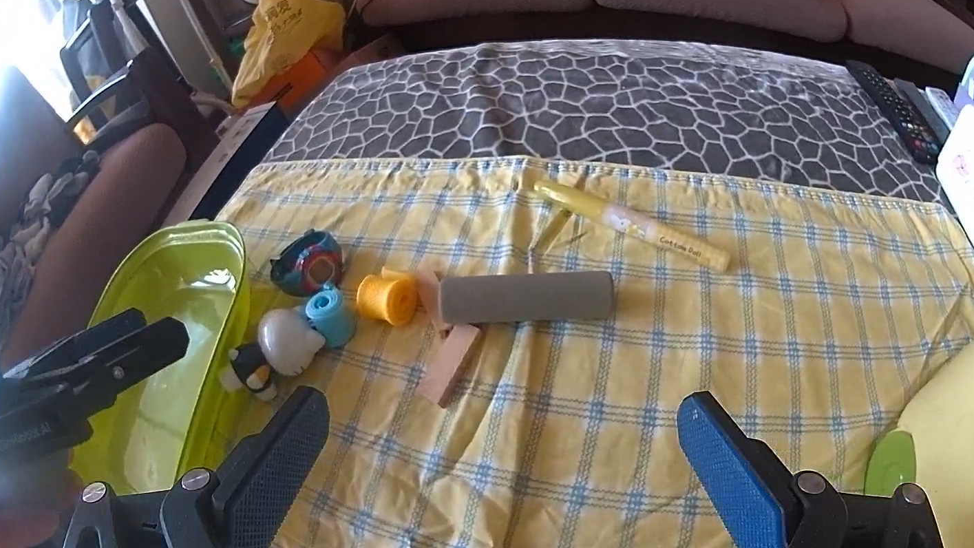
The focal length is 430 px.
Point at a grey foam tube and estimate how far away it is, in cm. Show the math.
Pixel: (519, 296)
Opposite edges: (439, 300), (613, 294)
Apparent span = sqrt((613 - 439)^2 + (300 - 294)^2) = 174 px
True span ≈ 9.8 cm
Distance = focal length * true span / apparent span = 430 * 9.8 / 174 = 24.2 cm
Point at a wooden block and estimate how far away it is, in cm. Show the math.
Pixel: (446, 367)
Opposite edges: (429, 400), (466, 325)
Apparent span = sqrt((466 - 429)^2 + (400 - 325)^2) = 84 px
True span ≈ 5.0 cm
Distance = focal length * true span / apparent span = 430 * 5.0 / 84 = 25.6 cm
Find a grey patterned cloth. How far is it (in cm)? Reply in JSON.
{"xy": [649, 103], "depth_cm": 37.1}
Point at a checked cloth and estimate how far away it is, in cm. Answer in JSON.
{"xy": [526, 542], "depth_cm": 17.9}
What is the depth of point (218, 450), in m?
0.23
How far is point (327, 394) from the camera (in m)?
0.24
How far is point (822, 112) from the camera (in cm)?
32.9
